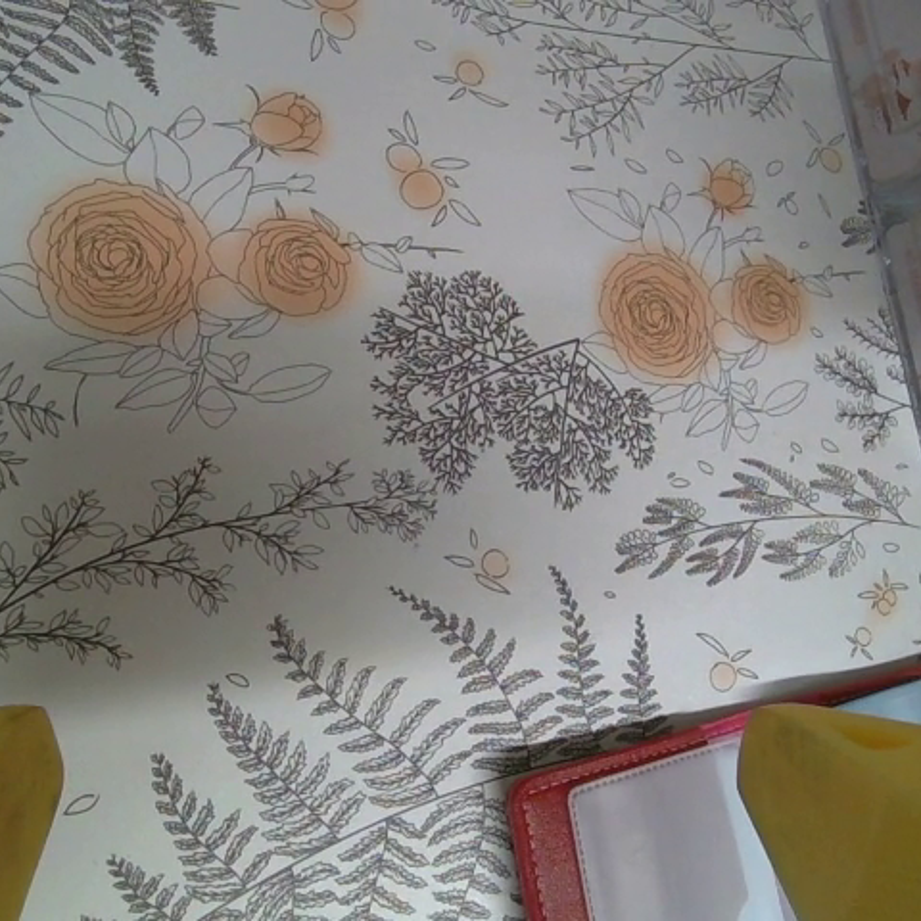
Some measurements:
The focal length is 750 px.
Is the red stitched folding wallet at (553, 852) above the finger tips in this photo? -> No.
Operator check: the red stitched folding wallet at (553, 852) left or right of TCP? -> Right.
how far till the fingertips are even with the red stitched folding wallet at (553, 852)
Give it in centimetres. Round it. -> Approximately 5 centimetres.
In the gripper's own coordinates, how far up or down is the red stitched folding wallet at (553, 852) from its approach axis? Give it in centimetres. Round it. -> Down by 9 centimetres.
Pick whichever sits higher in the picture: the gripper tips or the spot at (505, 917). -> The gripper tips.
